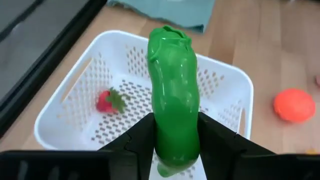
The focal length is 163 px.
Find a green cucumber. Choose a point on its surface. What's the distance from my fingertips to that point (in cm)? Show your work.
Where the fingertips would meet: at (176, 120), depth ~ 11.0 cm
Green cucumber: at (172, 95), depth ~ 8.0 cm
Forward = object depth - fingertip depth = 8.0 - 11.0 = -3.0 cm
Right of the fingertips ~ -0.5 cm
Down from the fingertips ~ -1.7 cm
Straight-line distance = sqrt(forward**2 + right**2 + down**2) = sqrt((-3.0)**2 + (-0.5)**2 + (-1.7)**2) = 3.5 cm
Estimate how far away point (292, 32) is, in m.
0.36
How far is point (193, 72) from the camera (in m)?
0.09
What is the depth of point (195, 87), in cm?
8.6
